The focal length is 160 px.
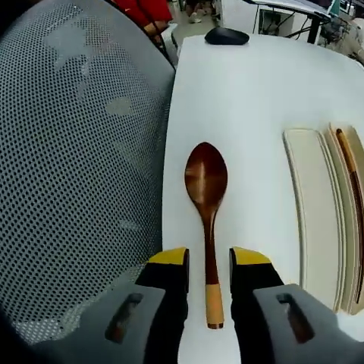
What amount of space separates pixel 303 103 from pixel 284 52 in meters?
0.183

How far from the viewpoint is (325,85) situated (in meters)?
0.158

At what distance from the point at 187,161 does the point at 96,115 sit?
0.103 m

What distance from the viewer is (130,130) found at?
16.8cm

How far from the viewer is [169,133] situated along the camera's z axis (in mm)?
187

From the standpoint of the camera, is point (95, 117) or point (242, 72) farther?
point (242, 72)

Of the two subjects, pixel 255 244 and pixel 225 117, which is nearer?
pixel 255 244

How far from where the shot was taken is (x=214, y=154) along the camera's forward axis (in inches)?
5.66

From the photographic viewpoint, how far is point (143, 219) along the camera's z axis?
170mm

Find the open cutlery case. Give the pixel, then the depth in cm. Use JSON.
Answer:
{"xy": [318, 220], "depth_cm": 11.3}

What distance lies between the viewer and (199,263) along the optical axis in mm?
133

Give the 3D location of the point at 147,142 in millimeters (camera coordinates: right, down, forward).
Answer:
(-44, -49, 192)

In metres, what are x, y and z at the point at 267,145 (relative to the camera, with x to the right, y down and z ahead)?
(0.091, -0.039, 0.152)

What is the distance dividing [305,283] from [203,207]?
132 mm

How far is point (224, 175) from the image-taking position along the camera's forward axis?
14.2 centimetres

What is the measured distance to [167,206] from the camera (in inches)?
6.22

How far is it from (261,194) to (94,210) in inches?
6.05

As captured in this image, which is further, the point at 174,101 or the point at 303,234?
the point at 174,101

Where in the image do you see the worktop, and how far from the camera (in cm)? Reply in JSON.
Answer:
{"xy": [258, 99], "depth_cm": 17.4}
